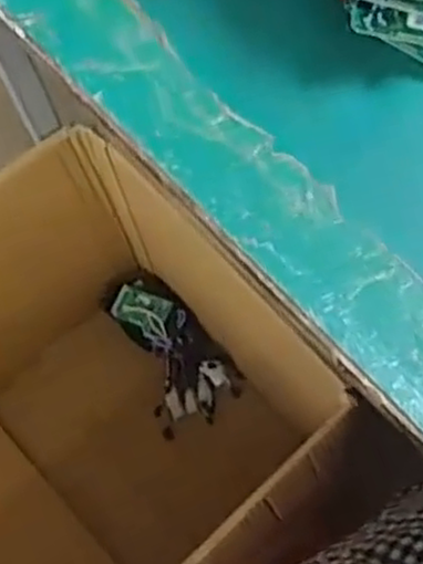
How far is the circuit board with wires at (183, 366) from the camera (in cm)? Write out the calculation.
Endpoints: (140, 272), (211, 424)
True size ≈ 24.3 cm
Apparent size = √((211 − 140)² + (424 − 272)²) = 168 px
Focal length ≈ 800 px
Distance from the camera = focal length × true size ÷ apparent size = 800 × 24.3 ÷ 168 = 115.7 cm
